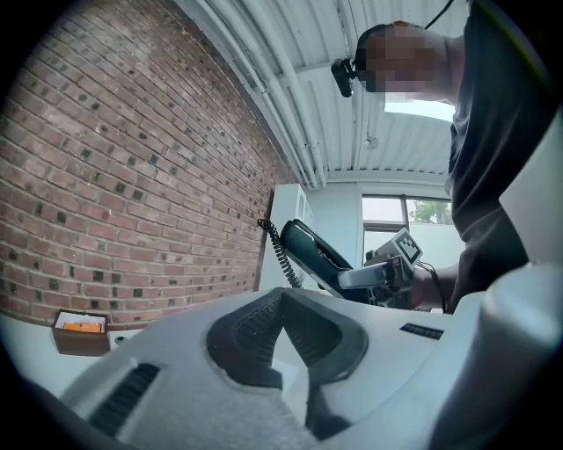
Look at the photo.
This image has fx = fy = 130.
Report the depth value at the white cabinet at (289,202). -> about 129.4 centimetres
